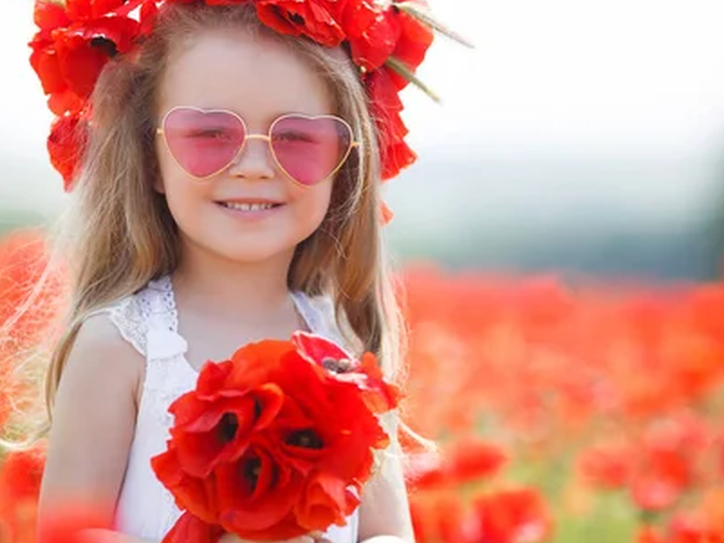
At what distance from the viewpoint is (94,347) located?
188 centimetres

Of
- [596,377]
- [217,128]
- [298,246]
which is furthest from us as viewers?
[596,377]

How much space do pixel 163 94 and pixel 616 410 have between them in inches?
93.1

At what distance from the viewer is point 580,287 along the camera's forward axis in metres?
6.99

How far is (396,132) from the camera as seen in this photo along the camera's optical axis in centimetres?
216

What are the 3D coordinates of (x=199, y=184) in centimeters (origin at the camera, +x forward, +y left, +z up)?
(188, 23, 12)

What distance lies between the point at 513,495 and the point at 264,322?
97cm

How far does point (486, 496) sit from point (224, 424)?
1.45 meters

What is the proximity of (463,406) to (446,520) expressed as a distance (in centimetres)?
110

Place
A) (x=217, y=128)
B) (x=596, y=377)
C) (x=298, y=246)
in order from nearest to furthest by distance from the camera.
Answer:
(x=217, y=128)
(x=298, y=246)
(x=596, y=377)

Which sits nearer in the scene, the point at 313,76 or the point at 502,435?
the point at 313,76

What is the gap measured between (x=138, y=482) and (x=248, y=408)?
56 centimetres

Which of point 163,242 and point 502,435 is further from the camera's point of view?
point 502,435

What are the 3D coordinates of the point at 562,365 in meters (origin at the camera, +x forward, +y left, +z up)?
(4.01, -0.60, -0.28)

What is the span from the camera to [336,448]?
4.61ft

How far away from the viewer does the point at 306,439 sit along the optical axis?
142 cm

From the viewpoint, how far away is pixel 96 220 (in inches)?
82.3

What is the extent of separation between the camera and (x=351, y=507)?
1414 mm

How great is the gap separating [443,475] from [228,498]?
1491 millimetres

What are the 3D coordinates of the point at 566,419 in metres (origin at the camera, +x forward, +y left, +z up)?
(3.89, -0.59, -0.43)

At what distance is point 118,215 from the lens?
2080 mm

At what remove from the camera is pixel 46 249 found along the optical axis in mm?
2331

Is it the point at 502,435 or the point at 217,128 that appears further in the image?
the point at 502,435
